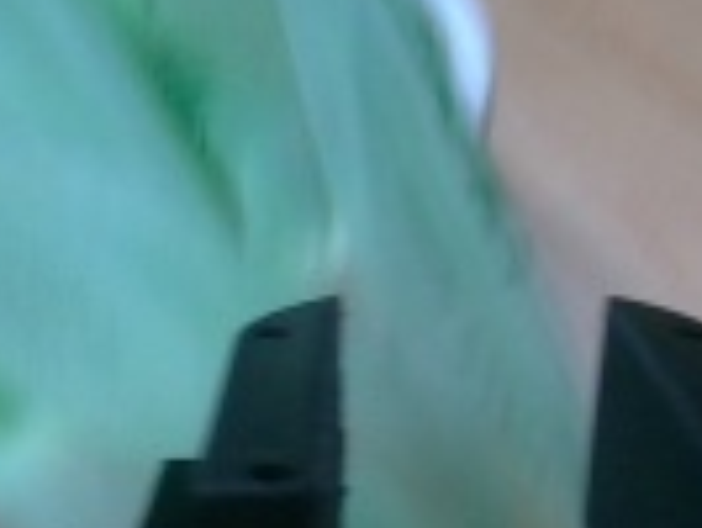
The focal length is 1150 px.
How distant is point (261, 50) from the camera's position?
5.75 inches

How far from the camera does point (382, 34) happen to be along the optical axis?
0.472 ft

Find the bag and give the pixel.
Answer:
(440, 509)

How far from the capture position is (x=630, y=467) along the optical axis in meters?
0.092

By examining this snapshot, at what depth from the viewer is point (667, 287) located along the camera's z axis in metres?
0.317

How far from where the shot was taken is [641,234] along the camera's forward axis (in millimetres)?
328

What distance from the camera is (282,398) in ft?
0.278

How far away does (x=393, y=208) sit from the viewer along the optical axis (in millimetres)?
133

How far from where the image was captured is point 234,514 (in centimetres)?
7.3
